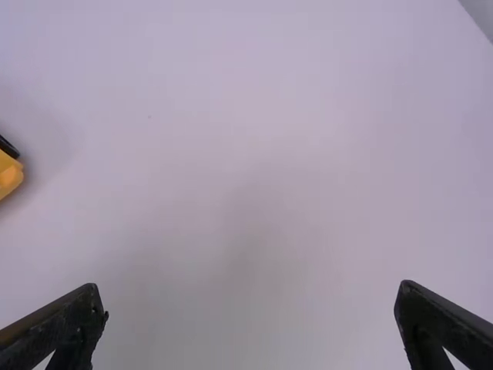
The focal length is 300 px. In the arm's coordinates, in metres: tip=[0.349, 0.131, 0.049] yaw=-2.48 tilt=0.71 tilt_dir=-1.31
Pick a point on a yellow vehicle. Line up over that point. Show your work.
Yellow vehicle: at (9, 176)
Going straight down, the gripper lands at: (202, 275)
Error right in the image ≈ -0.095 m
Error up in the image ≈ 0.050 m
Image right, in the arm's axes = (cos(yaw), sin(yaw)) = (cos(-2.48), sin(-2.48)) = (-0.789, -0.614)
Image up, in the arm's axes = (-sin(yaw), cos(yaw)) = (0.614, -0.789)
Move = error right × image right + error up × image up = -0.095 × (-0.789, -0.614) + 0.050 × (0.614, -0.789) = (0.106, 0.019) m
Goal = tip + move = (0.349, 0.131) + (0.106, 0.019) = (0.455, 0.150) m
Distance to move = √(0.106² + 0.019²) = 0.108 m
Lined up to begin with (within 0.02 m)? 0.108 ≥ 0.02, so no
